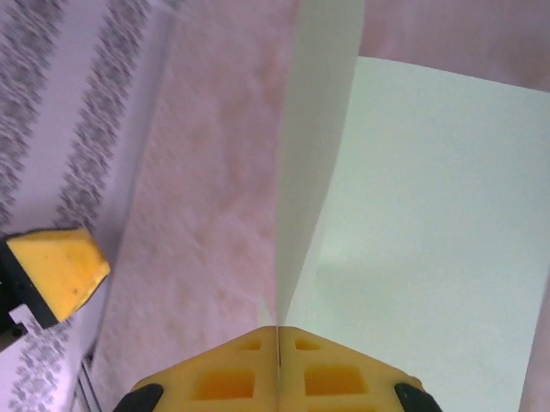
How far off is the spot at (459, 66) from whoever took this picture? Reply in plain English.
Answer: The spot at (459, 66) sits about 0.213m away.
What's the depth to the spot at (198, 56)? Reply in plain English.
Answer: Looks like 0.540m.
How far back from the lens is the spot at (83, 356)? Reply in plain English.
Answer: Roughly 0.696m.
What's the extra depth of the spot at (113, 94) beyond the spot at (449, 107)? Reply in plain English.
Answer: The spot at (113, 94) is 0.473m farther back.
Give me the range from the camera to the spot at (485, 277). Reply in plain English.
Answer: The depth is 0.177m.
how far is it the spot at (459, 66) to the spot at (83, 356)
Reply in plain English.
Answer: That's roughly 0.778m.
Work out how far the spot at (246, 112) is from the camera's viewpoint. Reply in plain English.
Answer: Around 0.394m.
